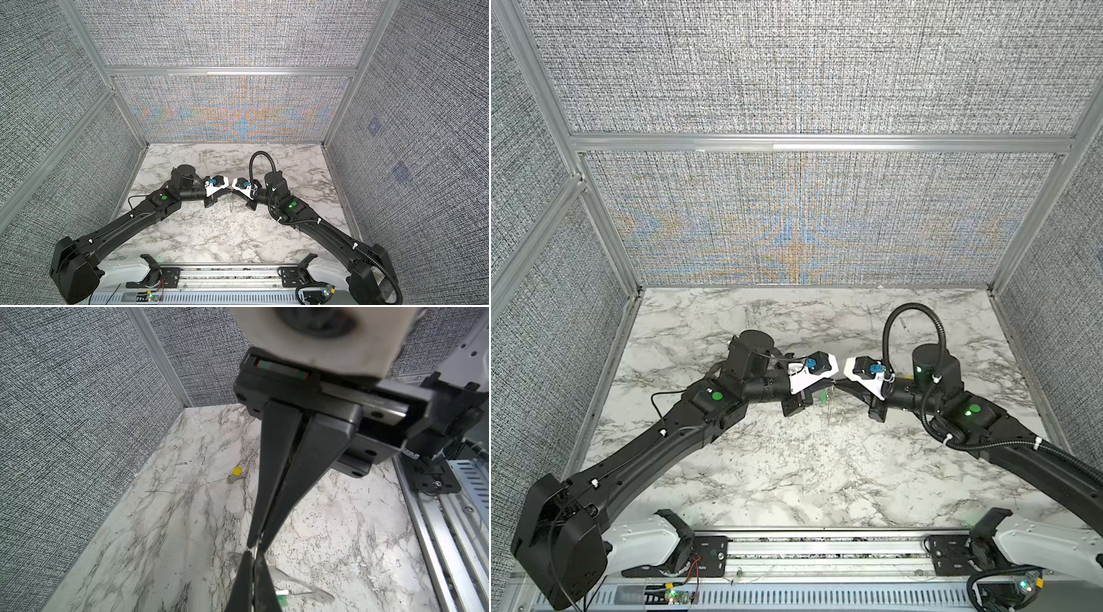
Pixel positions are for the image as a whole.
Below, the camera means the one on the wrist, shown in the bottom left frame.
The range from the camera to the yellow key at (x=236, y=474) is 17.8 inches.
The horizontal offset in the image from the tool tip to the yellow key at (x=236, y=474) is 1.4 inches left.
